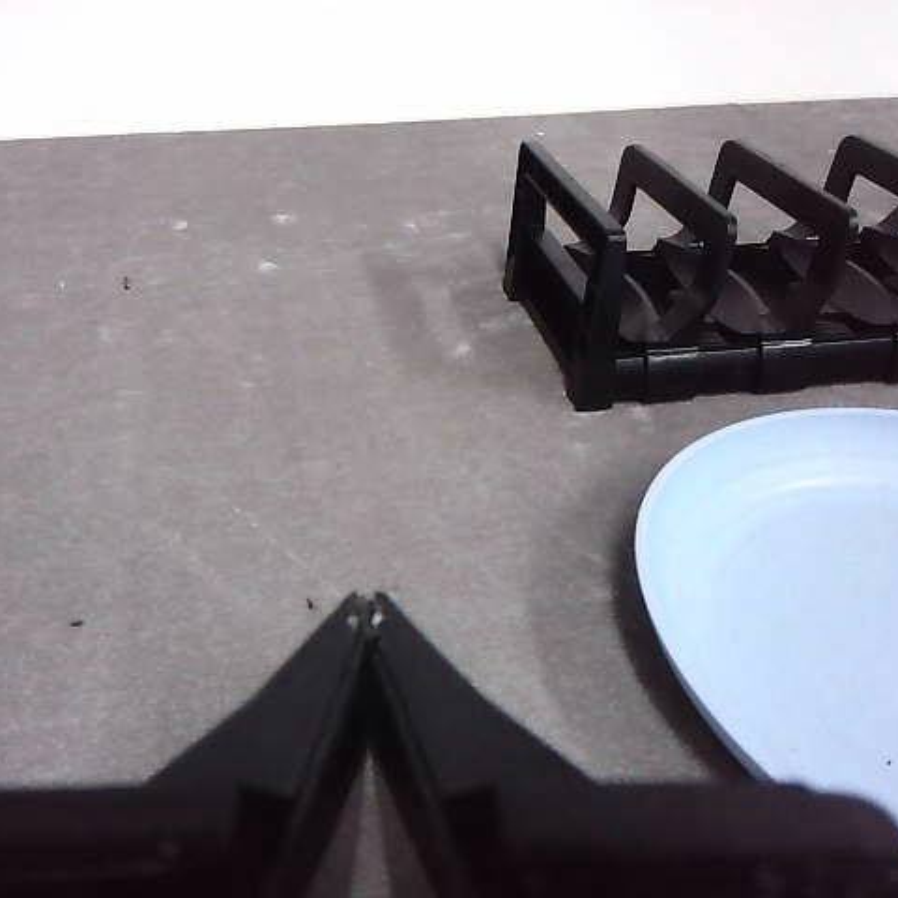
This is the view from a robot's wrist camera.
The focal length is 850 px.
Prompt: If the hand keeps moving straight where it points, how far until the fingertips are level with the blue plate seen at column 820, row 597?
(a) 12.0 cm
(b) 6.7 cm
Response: (a)

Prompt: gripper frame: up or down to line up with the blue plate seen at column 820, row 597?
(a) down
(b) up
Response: (a)

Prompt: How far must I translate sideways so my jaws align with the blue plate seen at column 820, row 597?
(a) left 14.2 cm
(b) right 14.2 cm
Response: (b)

